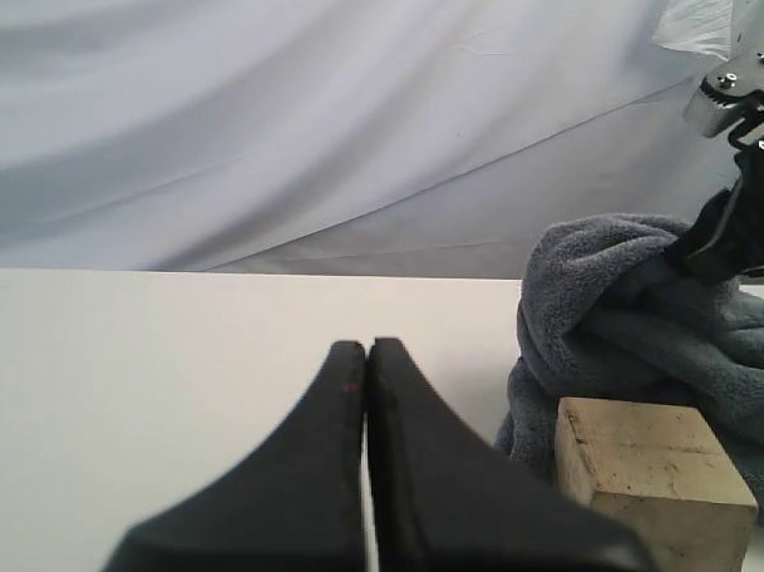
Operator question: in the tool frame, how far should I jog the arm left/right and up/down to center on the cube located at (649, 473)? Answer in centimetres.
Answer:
9.0 cm right; 6.8 cm down.
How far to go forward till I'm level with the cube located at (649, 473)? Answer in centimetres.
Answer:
Approximately 6.1 cm.
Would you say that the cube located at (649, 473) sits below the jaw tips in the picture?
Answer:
Yes.
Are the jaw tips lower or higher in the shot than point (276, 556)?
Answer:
Higher.
